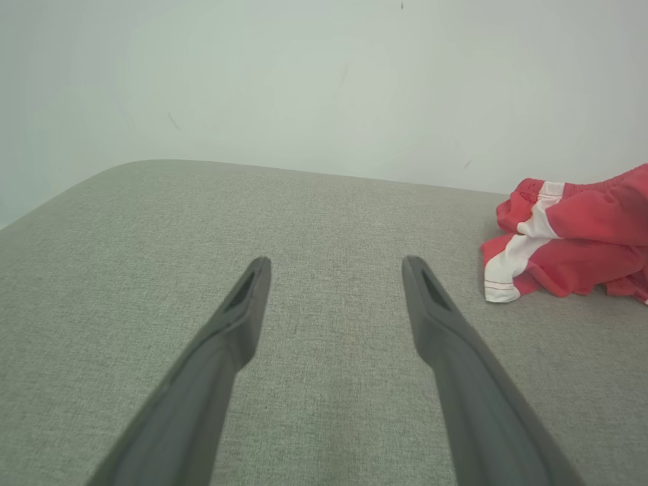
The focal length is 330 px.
Of the two, the surface at (x=298, y=383) and the surface at (x=631, y=123), the one nearest the camera is the surface at (x=298, y=383).
The camera's distance to the surface at (x=57, y=413) comes out to 17.6 centimetres.
From the viewpoint of this photo, the surface at (x=501, y=320) is 24.6 centimetres away.
When the surface at (x=484, y=209) and the surface at (x=428, y=118) are compared by distance to the camera, the closer is the surface at (x=484, y=209).
The z-distance from the camera to the surface at (x=366, y=334) is 22.9 centimetres.
